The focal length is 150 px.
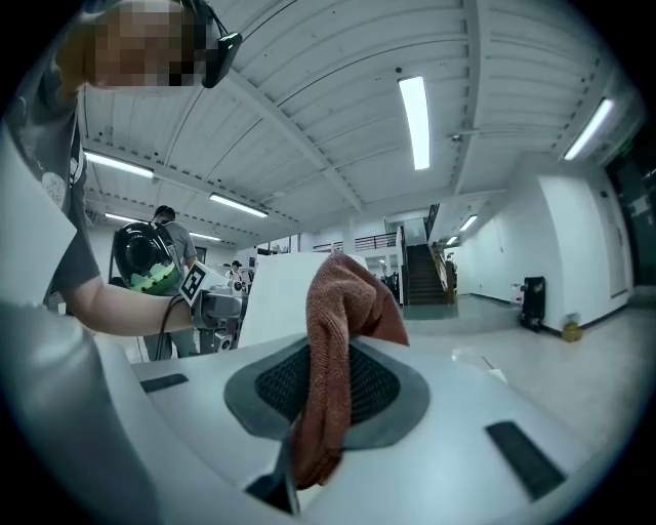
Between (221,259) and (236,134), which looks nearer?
(236,134)

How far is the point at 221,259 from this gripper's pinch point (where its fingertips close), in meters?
6.33

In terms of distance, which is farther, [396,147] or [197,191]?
[197,191]

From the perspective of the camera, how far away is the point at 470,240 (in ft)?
12.54

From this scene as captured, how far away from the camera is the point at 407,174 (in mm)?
2373

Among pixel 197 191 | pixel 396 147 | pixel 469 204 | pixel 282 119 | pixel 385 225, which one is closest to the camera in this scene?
pixel 282 119

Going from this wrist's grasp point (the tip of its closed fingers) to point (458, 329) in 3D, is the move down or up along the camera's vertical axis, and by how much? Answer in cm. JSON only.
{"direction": "down", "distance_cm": 131.7}

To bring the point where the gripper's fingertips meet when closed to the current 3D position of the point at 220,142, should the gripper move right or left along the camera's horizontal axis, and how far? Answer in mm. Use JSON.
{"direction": "left", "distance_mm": 1444}

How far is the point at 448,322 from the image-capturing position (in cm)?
244.5

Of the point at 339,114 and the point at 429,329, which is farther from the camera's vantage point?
the point at 429,329

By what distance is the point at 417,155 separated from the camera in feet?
4.71

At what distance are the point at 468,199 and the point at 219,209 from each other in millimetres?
5594

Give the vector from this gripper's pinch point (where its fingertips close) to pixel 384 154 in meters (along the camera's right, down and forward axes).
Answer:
(0.816, -1.582, 1.853)

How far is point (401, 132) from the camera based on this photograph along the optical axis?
1553 mm

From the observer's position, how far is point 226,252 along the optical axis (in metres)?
5.18

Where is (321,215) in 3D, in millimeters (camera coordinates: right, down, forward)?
(-222, -1116, 3984)

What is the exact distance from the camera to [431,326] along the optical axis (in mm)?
2558

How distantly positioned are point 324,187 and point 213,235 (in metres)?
3.84

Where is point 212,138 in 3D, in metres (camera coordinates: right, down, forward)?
(-1.532, -1.563, 1.432)

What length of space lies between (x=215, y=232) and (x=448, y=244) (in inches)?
303.20

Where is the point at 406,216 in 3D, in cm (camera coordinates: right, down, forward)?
(325.6, -176.1, 608.5)

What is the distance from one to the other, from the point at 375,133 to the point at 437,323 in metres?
3.36

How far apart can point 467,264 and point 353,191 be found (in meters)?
4.39

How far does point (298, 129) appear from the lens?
1.52 meters

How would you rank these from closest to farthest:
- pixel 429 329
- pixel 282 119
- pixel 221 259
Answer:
pixel 282 119
pixel 429 329
pixel 221 259

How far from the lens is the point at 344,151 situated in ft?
6.38

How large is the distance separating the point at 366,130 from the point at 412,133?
0.66 metres
